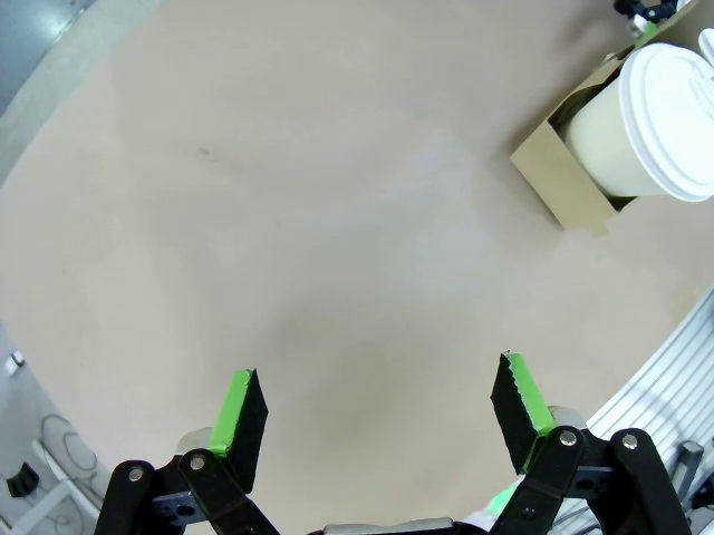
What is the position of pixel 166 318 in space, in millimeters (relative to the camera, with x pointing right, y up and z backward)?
(-174, -41, -343)

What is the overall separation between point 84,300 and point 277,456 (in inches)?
9.71

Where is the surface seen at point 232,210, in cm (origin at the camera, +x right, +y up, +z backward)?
(-10.7, 5.4, -33.5)

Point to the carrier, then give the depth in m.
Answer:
[558, 180], 0.289 m

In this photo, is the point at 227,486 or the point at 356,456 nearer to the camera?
the point at 227,486

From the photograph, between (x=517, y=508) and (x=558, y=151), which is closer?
(x=517, y=508)

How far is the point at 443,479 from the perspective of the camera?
354 millimetres

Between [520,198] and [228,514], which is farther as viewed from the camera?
[520,198]

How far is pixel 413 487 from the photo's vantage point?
355 millimetres

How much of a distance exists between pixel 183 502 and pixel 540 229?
34.0 centimetres

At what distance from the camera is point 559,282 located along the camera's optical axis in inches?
13.32

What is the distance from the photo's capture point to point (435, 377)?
345mm

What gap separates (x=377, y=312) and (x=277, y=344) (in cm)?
9.1

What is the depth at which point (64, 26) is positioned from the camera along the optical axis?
3.429 feet

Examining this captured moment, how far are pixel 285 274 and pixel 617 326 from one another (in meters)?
0.323

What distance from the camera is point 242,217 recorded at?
0.335m

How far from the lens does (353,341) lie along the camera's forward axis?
34.3 cm

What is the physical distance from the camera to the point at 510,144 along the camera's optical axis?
0.329m
